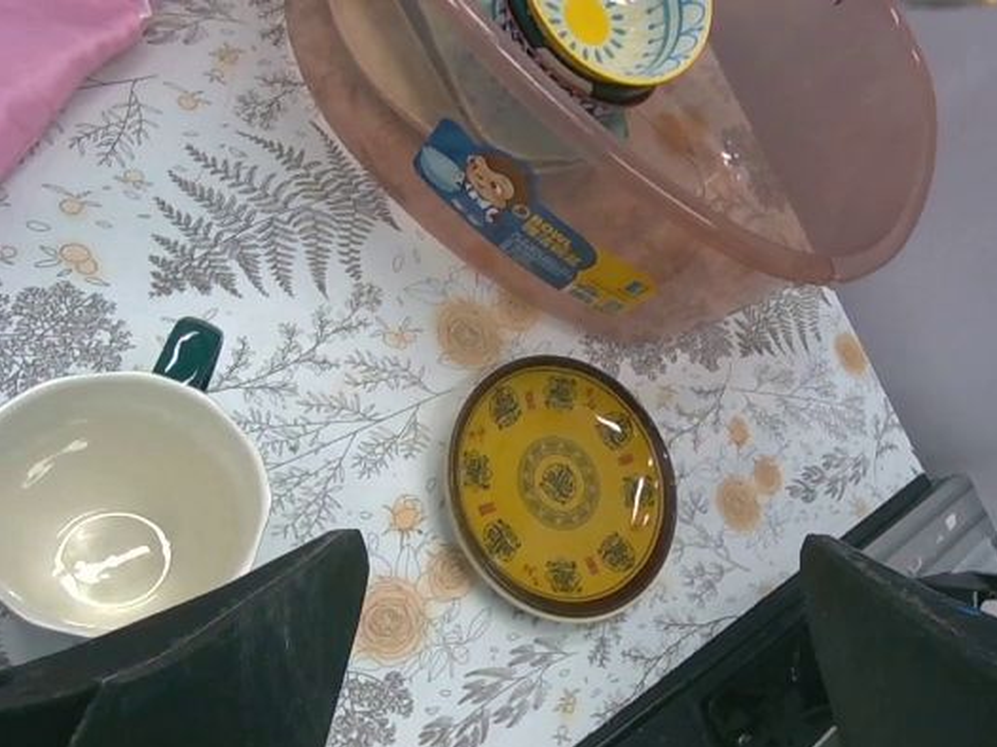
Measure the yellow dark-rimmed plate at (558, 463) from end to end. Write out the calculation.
Physical span: about 15.1 cm
Endpoints: (561, 359), (561, 619)
Span in pixels = 619 - 359 = 260 px
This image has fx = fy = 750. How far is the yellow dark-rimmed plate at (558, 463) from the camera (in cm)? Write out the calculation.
Depth = focal length * physical span / span in pixels = 750 * 15.1 / 260 = 43.6 cm
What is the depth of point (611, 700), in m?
0.423
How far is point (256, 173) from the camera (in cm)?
39.6
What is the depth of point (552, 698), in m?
0.403
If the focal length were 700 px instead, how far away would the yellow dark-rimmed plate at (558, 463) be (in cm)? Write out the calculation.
Depth = focal length * physical span / span in pixels = 700 * 15.1 / 260 = 40.7 cm
